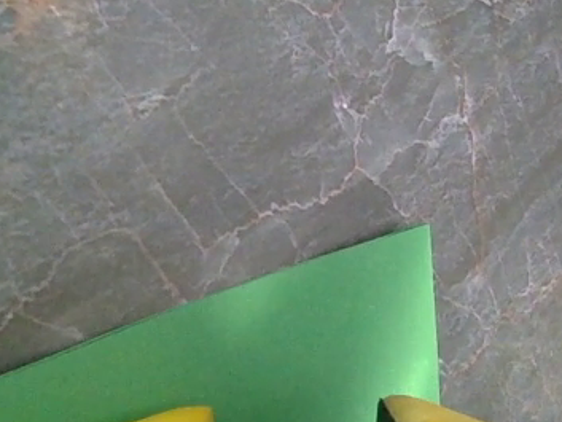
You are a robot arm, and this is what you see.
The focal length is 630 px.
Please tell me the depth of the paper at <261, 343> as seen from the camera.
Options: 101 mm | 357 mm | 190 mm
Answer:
101 mm
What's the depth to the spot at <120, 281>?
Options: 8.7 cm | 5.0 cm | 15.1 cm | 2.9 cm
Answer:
8.7 cm
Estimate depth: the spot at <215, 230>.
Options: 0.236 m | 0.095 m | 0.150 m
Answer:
0.095 m
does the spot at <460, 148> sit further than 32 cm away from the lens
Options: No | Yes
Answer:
No
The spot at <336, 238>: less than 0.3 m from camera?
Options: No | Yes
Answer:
Yes
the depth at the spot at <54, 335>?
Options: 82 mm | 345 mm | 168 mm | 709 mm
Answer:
82 mm
